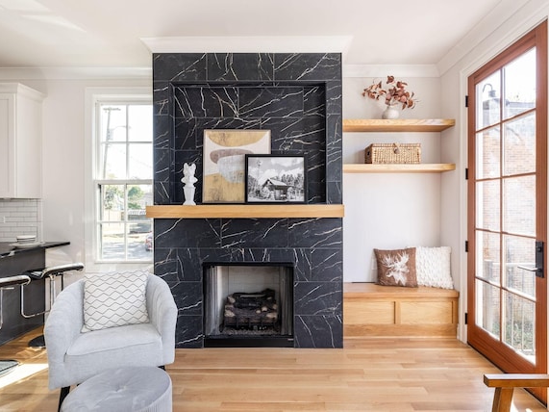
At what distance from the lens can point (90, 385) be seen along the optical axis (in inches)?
67.6

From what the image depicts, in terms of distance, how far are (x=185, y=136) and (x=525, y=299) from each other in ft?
9.87

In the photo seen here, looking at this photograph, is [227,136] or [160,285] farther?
[227,136]

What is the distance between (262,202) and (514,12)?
2.35 meters

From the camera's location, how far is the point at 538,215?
2126 mm

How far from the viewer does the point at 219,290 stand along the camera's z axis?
10.8 feet

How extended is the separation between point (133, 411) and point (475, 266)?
2.79 m

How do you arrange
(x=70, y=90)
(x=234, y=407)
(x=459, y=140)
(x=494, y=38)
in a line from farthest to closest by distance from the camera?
(x=70, y=90) → (x=459, y=140) → (x=494, y=38) → (x=234, y=407)

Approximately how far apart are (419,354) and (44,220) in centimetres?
396

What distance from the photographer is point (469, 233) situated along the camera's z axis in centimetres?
300

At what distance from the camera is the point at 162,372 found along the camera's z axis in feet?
6.20

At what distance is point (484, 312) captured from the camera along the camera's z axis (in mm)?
2848

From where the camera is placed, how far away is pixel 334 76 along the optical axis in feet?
9.90

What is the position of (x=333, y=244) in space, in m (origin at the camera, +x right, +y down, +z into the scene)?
(0.52, 0.35, 3.04)

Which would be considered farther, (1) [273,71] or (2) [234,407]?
(1) [273,71]

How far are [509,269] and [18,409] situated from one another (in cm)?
344

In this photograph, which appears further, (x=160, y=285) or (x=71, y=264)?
(x=71, y=264)

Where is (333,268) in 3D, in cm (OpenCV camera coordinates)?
(52, 55, 303)

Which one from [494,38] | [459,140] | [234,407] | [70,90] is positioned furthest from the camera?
[70,90]

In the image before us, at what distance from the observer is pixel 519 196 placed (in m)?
2.35

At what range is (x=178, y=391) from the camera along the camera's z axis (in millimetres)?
2359

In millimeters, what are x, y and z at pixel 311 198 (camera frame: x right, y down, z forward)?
(344, -68, 3193)

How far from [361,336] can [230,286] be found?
4.37ft
